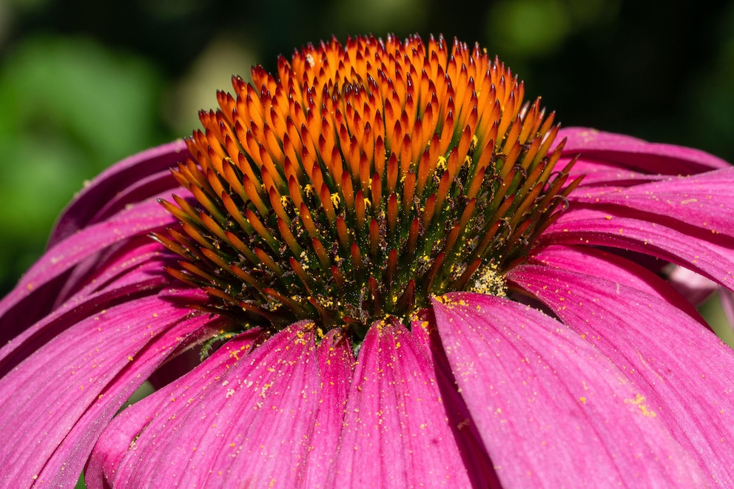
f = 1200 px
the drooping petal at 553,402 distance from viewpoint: 7.9 cm
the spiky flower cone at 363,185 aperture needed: 3.4 cm
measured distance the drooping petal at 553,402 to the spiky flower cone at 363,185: 2.7 cm
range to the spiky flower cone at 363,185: 9.7 cm
